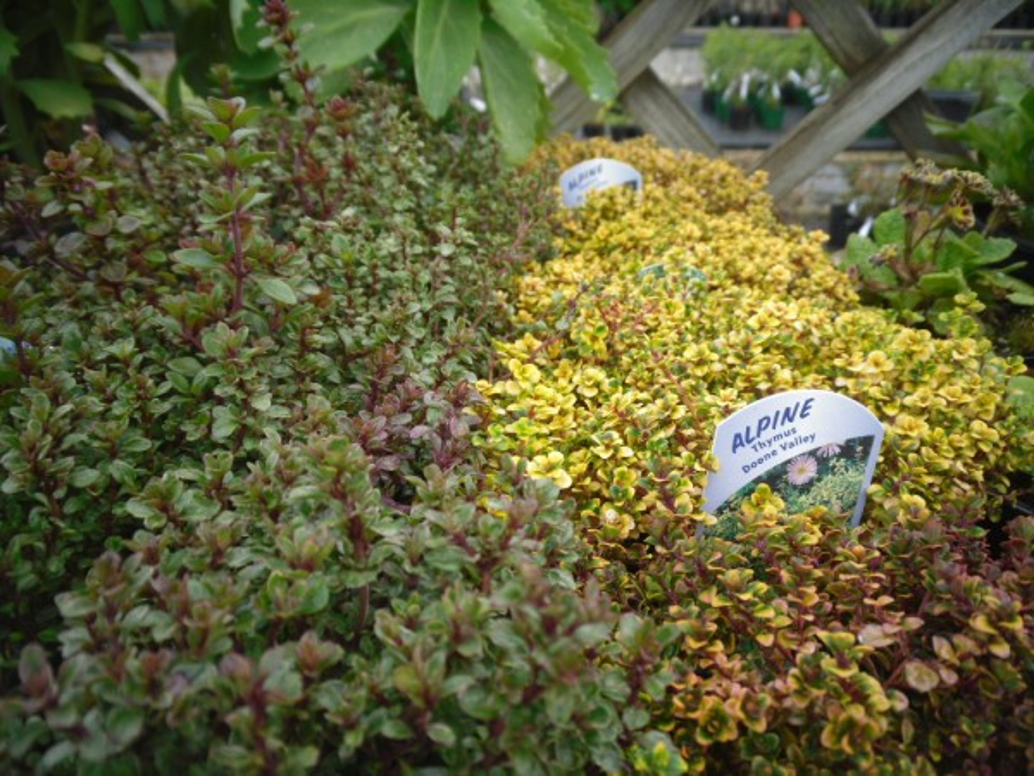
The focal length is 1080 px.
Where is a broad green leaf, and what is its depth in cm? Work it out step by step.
Position in the image: (510, 90)
Edges: (493, 21), (524, 157)
Span in the image = √((524 - 493)² + (157 - 21)²) = 139 px
True span ≈ 10.3 cm
Depth = focal length · true span / span in the image = 1080 · 10.3 / 139 = 80.0 cm
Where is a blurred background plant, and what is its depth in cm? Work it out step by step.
Position in the image: (941, 249)
Edges: (848, 249), (1014, 249)
Span in the image = 1014 - 848 = 166 px
True span ≈ 11.4 cm
Depth = focal length · true span / span in the image = 1080 · 11.4 / 166 = 74.2 cm
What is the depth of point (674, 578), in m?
0.50
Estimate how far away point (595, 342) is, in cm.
61.6
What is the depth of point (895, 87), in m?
0.94
